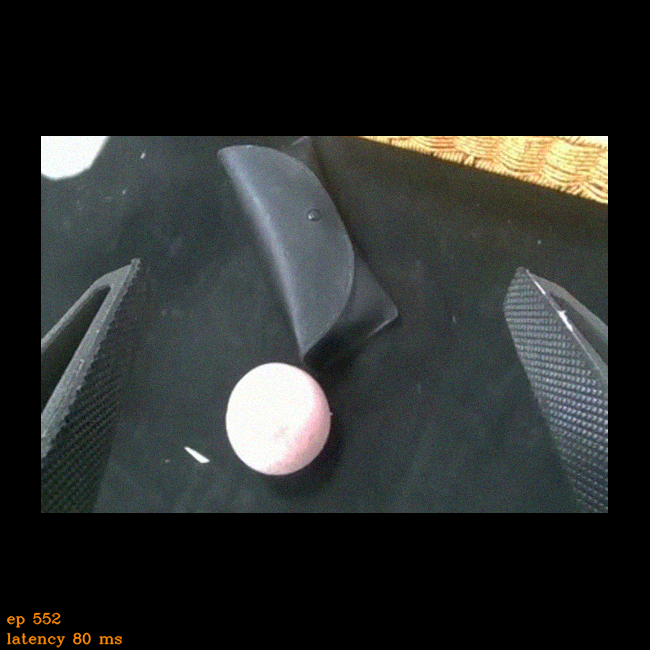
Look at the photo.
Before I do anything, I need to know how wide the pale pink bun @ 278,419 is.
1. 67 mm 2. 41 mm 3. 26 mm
1.
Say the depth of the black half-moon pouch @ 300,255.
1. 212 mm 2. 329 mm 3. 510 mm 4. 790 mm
2.
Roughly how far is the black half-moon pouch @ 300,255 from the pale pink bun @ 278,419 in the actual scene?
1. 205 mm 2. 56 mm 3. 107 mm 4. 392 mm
3.
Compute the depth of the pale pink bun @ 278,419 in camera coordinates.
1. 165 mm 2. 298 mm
2.
